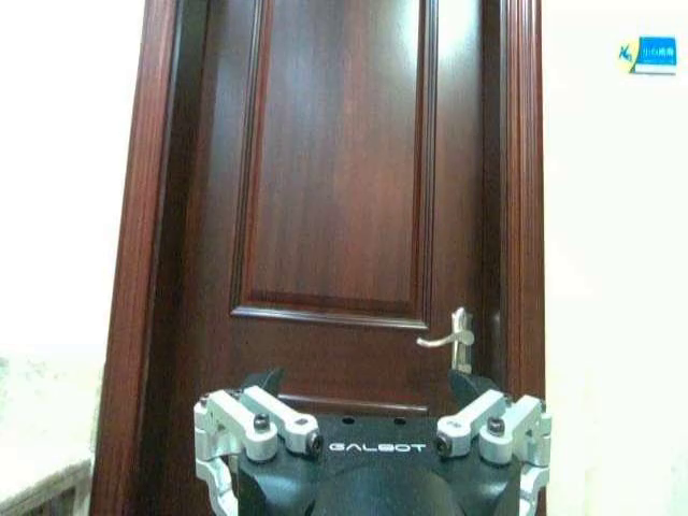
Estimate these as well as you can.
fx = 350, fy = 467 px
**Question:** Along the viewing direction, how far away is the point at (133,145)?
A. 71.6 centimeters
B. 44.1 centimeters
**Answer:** A. 71.6 centimeters

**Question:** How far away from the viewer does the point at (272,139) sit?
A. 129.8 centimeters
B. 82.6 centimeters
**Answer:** B. 82.6 centimeters

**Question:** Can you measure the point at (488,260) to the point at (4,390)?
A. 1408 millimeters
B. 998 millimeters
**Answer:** B. 998 millimeters

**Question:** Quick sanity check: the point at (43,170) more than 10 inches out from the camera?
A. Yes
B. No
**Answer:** A. Yes

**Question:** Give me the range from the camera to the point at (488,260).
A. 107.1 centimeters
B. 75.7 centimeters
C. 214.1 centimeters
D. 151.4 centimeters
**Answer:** B. 75.7 centimeters

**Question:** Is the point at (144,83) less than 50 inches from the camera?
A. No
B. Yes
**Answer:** B. Yes

